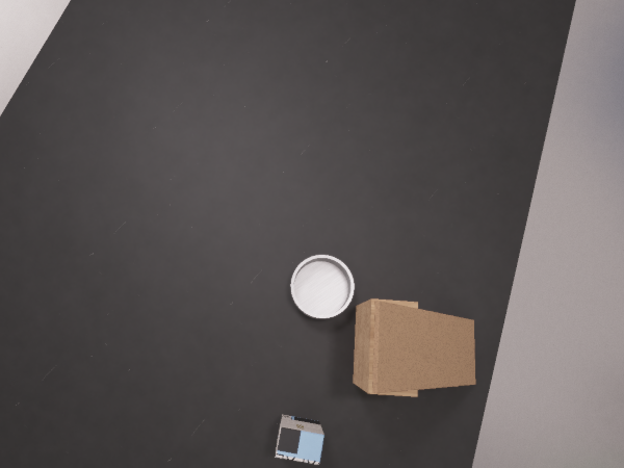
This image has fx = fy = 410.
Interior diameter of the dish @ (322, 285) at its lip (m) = 0.06
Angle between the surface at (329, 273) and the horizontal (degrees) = 0
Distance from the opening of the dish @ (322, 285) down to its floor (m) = 0.02
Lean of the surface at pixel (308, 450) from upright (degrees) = 90
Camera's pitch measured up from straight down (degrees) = 14
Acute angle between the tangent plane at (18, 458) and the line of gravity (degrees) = 90
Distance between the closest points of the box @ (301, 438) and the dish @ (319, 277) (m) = 0.10
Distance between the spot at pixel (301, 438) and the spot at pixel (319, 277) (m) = 0.17
